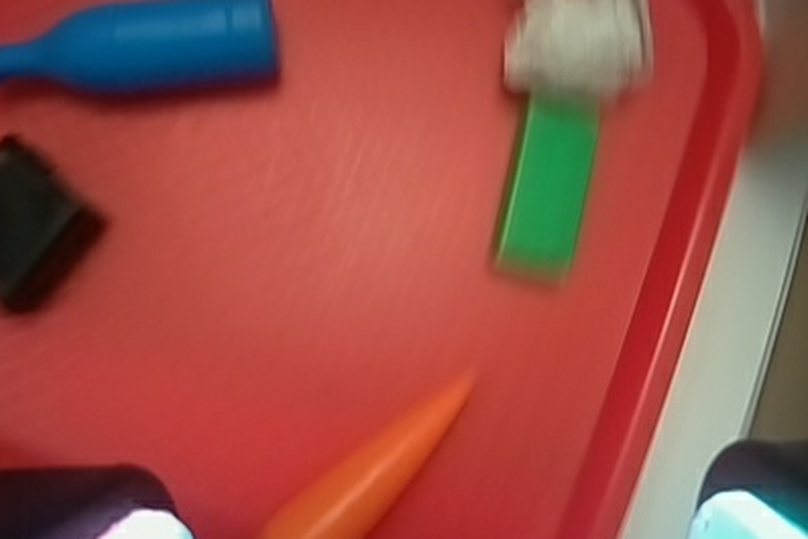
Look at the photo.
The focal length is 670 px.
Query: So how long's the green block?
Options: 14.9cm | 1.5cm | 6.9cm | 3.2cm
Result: 6.9cm
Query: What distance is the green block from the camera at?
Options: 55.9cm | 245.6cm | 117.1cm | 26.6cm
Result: 26.6cm
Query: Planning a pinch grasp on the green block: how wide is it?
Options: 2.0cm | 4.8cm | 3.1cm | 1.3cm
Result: 3.1cm
